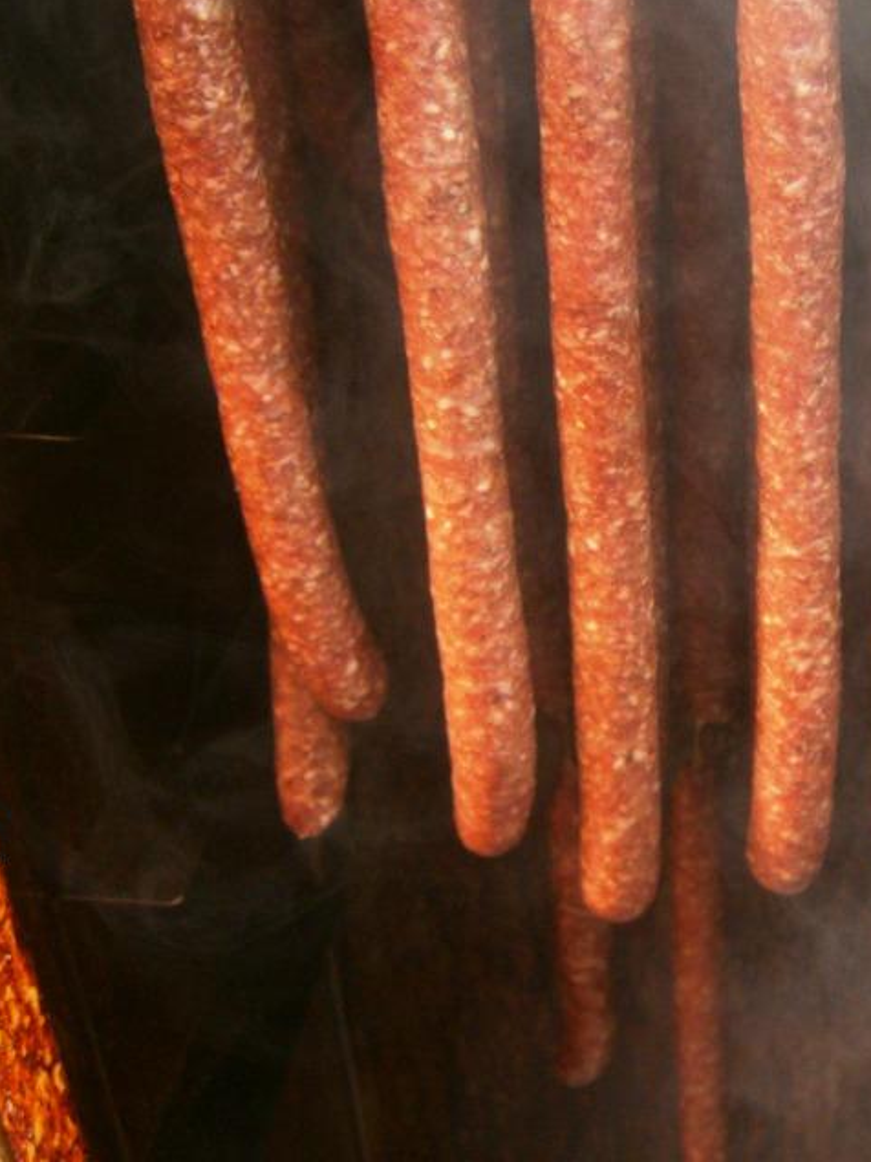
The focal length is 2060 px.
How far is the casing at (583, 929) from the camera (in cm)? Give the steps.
Edges: (571, 764), (585, 1086)
Real size ≈ 18.2 cm
Size in the image = sqrt((585 - 571)^2 + (1086 - 764)^2) = 322 px
Depth = focal length * real size / size in the image = 2060 * 18.2 / 322 = 116.4 cm
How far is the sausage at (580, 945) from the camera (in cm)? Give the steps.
Edges: (569, 763), (586, 1086)
Real size ≈ 18.3 cm
Size in the image = sqrt((586 - 569)^2 + (1086 - 763)^2) = 323 px
Depth = focal length * real size / size in the image = 2060 * 18.3 / 323 = 116.7 cm
